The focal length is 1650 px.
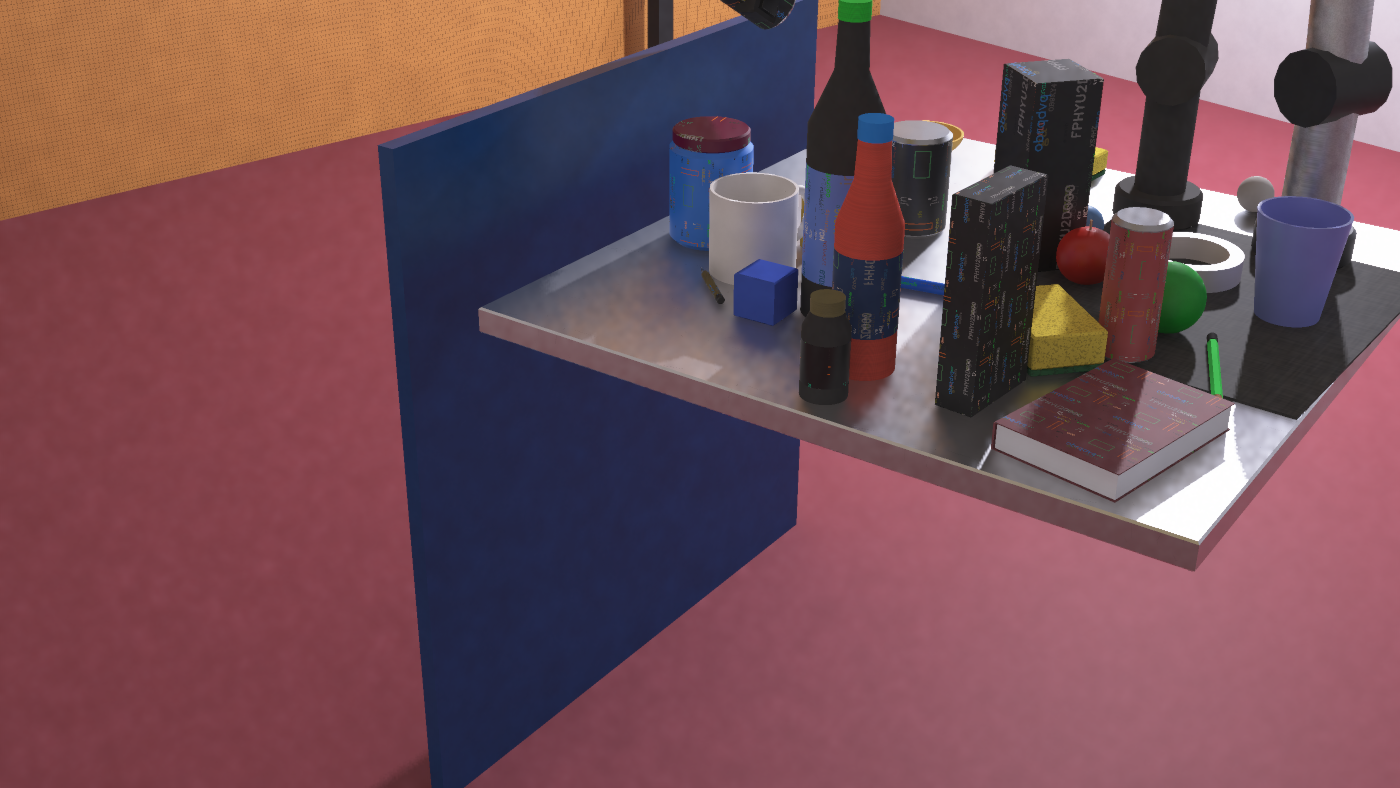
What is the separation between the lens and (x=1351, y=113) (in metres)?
1.627

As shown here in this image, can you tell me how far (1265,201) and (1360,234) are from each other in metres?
0.282

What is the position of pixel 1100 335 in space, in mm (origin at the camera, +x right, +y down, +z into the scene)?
(354, -52, 1459)

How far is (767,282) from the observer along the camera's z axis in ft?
5.063

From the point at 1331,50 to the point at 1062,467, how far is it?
590 mm

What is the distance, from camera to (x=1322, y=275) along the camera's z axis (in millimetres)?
1533

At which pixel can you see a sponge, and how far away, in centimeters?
[1063, 335], 145.2 centimeters

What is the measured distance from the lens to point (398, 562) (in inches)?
93.94

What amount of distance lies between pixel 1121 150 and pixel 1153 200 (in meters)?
2.390

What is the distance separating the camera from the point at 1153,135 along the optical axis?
1.755 m

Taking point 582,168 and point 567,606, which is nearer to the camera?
point 582,168

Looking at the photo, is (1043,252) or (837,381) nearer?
(837,381)

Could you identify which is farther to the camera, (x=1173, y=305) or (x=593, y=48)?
(x=593, y=48)

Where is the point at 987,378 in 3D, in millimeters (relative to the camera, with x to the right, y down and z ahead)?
(244, -13, 1400)

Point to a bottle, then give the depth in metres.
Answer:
(825, 349), 1.393 metres

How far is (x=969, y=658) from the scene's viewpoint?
7.191 ft

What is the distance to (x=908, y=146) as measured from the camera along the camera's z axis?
171.3 centimetres

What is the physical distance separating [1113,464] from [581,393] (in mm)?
801

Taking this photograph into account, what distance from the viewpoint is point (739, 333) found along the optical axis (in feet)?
5.071
